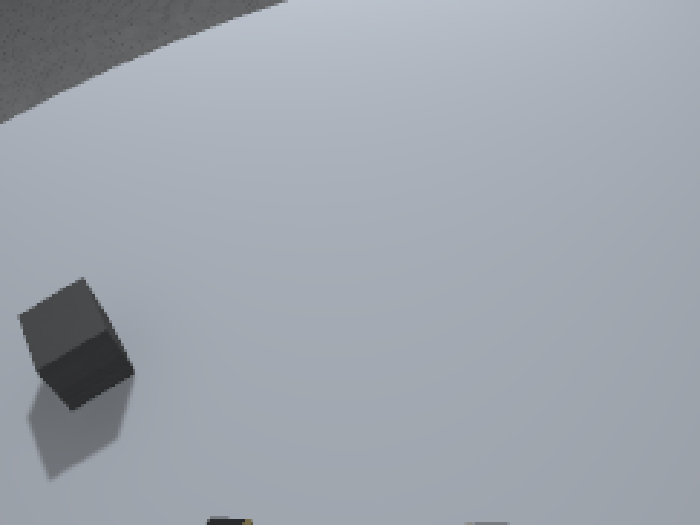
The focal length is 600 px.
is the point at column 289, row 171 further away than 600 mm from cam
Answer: No.
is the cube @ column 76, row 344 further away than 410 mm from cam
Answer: No.
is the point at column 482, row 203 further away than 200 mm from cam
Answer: Yes.
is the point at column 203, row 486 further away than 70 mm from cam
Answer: Yes.
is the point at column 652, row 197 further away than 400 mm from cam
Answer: No.
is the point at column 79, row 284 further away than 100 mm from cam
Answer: Yes.
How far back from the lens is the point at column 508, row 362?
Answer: About 195 mm.
